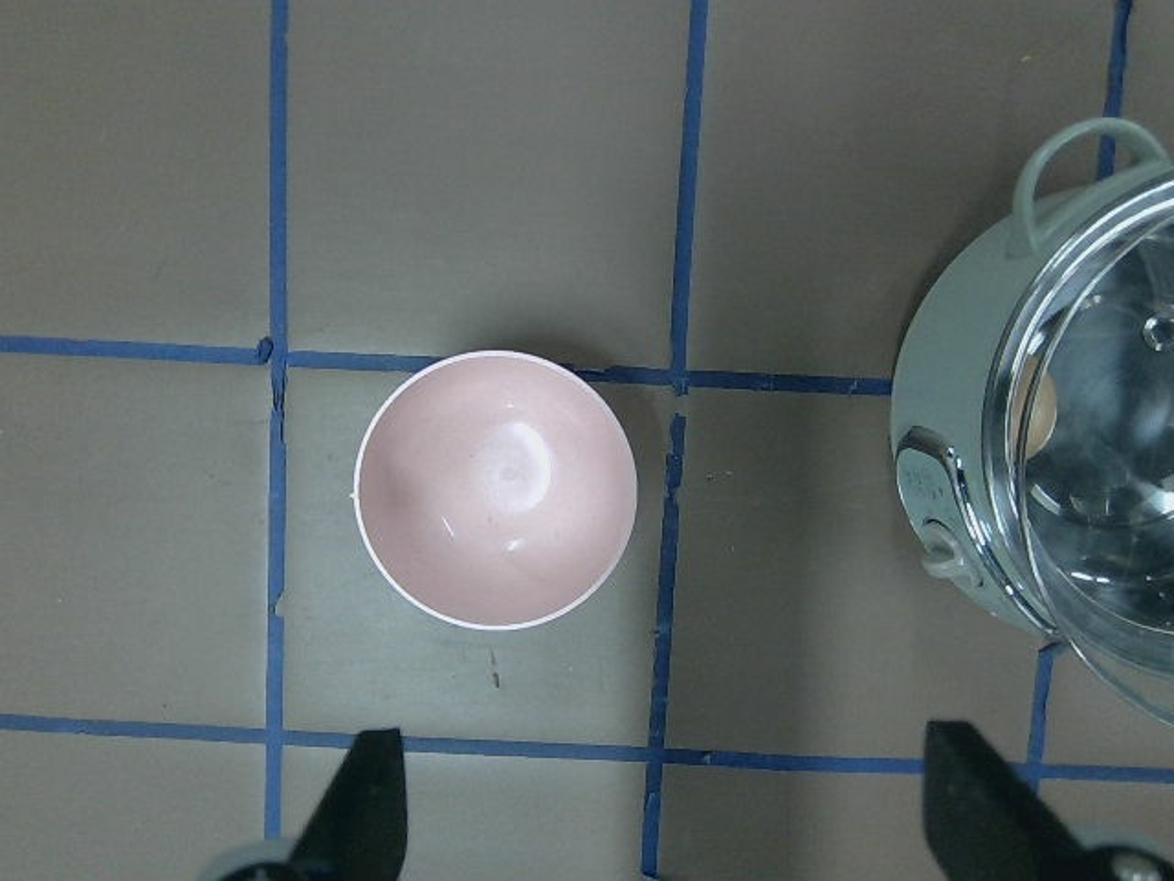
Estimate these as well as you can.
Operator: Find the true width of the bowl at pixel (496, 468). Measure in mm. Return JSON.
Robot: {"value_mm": 150}
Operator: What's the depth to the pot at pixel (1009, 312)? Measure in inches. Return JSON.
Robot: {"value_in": 14.9}
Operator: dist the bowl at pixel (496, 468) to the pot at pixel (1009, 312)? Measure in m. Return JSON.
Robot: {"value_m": 0.287}
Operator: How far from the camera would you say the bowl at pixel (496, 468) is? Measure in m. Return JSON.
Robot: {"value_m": 0.508}
